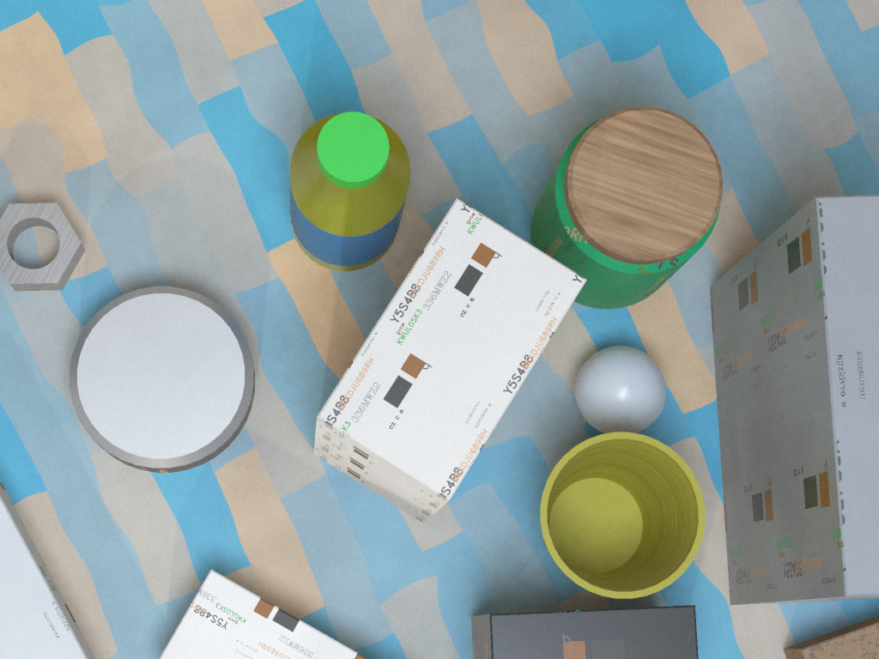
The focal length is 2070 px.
200 cm: is the can at column 162, row 379 farther than that from the camera? No.
The ball at column 620, row 390 is how far from the camera? Reply in plain English. Looking through the camera, the ball at column 620, row 390 is about 96.0 cm away.
Judging from the image, how far is the can at column 162, row 379 from the ball at column 620, row 390? Reply in plain English. Between the can at column 162, row 379 and the ball at column 620, row 390, the distance is 21.1 cm.
Tell me how far into the scene the box at column 444, row 362 sits, measured from the camera. Reply in plain English. The distance between the lens and the box at column 444, row 362 is 82.7 cm.
